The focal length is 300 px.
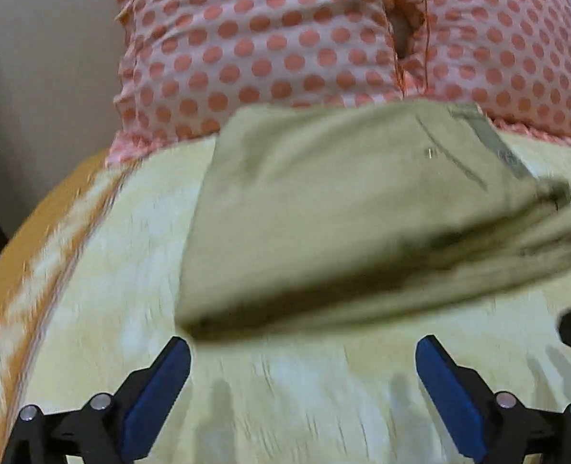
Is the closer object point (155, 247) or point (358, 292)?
point (358, 292)

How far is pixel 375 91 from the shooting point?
0.383 meters

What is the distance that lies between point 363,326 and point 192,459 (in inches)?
4.28

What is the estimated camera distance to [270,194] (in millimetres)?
216

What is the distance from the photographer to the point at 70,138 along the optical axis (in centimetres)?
53.4

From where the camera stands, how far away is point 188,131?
0.416 metres

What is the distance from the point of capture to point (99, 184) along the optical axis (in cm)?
36.6

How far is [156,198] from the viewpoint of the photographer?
0.941 ft

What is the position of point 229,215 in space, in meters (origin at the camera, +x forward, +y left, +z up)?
(0.197, 0.038, 0.012)

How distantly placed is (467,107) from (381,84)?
135mm

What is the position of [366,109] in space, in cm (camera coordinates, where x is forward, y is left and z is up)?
(28.4, -8.3, 13.1)

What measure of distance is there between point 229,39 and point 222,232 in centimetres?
32.9

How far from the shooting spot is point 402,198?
6.62 inches

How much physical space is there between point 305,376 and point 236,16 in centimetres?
44.1

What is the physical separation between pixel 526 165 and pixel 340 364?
327mm

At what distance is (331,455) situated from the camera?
0.311ft

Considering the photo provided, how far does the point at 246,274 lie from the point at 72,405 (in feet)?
0.444

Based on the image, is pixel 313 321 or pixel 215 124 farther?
pixel 215 124

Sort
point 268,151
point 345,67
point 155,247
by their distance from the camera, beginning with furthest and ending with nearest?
1. point 345,67
2. point 268,151
3. point 155,247

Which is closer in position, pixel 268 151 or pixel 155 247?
pixel 155 247

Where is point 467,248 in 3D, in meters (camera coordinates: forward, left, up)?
(0.151, -0.108, -0.008)

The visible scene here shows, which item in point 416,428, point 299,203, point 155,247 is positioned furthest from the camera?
point 155,247

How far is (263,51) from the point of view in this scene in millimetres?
357
